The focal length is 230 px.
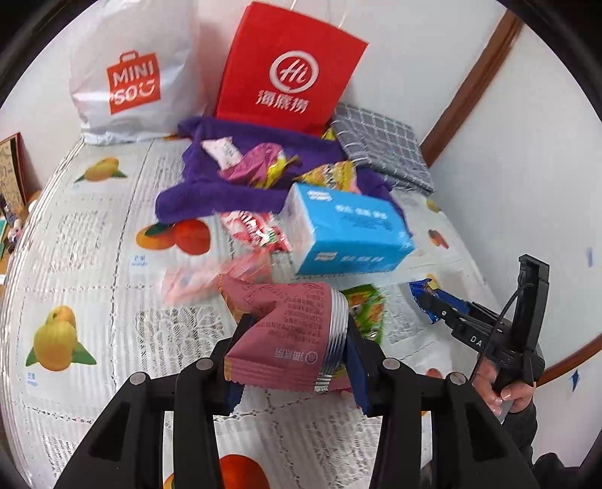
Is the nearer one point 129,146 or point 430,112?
point 129,146

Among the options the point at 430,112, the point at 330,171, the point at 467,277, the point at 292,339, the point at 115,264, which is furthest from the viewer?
the point at 430,112

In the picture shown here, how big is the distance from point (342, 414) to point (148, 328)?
188 millimetres

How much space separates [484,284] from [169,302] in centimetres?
60.1

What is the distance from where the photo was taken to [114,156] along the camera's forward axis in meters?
0.253

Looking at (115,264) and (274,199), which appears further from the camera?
(274,199)

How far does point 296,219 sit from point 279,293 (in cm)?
14.9

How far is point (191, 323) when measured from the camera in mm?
180

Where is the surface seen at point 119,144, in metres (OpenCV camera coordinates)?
(-0.305, -0.202, 0.273)

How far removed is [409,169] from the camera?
52.3 centimetres

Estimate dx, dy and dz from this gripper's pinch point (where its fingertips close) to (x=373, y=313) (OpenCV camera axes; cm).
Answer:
(7.4, 1.5, 7.8)

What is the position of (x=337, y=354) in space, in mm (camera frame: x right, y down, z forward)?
(18, 42, 97)

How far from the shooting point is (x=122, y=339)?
145mm

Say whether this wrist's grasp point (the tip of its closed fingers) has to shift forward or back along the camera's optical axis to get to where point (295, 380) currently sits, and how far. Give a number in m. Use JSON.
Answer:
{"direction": "back", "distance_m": 0.045}

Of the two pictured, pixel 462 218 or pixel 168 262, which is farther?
pixel 462 218

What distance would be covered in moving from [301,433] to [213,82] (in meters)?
0.591

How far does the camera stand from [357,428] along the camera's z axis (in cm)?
17.0

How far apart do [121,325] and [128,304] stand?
21 millimetres

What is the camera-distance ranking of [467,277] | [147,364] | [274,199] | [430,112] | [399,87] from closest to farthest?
[147,364], [274,199], [467,277], [399,87], [430,112]

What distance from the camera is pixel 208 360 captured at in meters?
0.077

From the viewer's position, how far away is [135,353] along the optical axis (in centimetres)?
14.4

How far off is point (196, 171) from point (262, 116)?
0.718 feet

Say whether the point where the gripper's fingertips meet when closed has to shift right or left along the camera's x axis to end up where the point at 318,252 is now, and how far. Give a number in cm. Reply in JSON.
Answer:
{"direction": "right", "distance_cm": 2.2}

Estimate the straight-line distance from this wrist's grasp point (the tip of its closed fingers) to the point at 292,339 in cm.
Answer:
4.1

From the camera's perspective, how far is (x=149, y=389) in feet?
0.202

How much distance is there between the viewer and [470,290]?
1.241 feet

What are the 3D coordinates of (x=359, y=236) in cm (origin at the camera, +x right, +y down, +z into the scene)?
(6.6, -2.6, 23.7)
